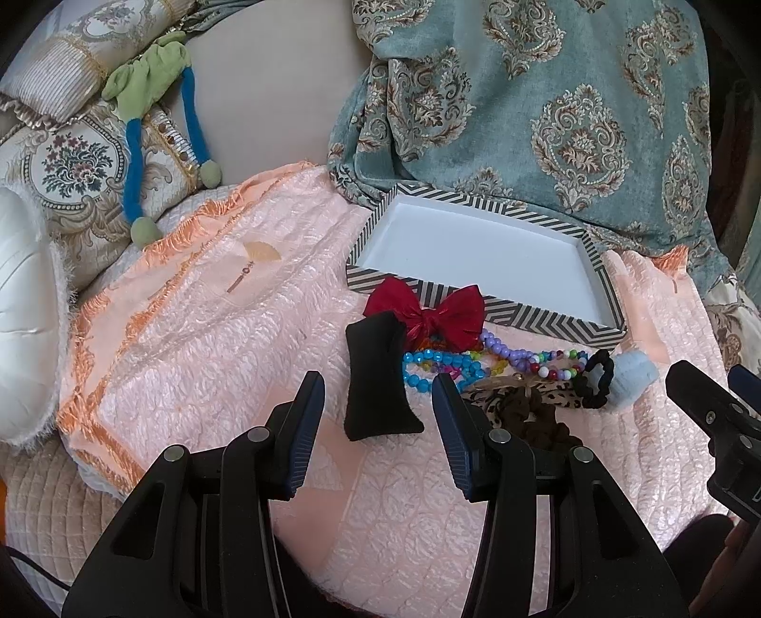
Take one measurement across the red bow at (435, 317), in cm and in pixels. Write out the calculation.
Physical size: about 11.2 cm
Opposite edges: (364, 310), (483, 322)
Size in pixels = sqrt((483 - 364)^2 + (322 - 310)^2) = 120 px
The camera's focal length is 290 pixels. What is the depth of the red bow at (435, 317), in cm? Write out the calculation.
Distance from the camera = focal length * physical size / size in pixels = 290 * 11.2 / 120 = 27.1 cm
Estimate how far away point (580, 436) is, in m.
0.20
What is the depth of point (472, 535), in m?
0.15
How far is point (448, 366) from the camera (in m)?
0.25
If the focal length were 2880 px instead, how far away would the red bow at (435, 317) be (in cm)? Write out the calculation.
Distance from the camera = focal length * physical size / size in pixels = 2880 * 11.2 / 120 = 268.8 cm
